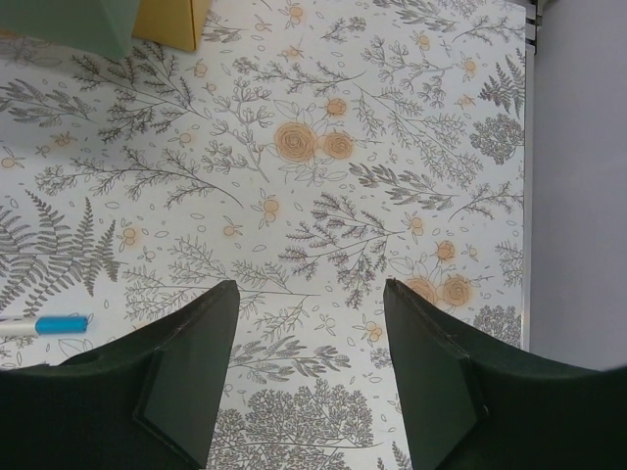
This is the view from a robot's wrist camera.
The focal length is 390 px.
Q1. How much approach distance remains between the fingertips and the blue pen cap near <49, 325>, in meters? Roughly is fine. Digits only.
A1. 0.05

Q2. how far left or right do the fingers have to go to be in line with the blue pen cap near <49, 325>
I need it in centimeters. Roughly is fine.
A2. 19 left

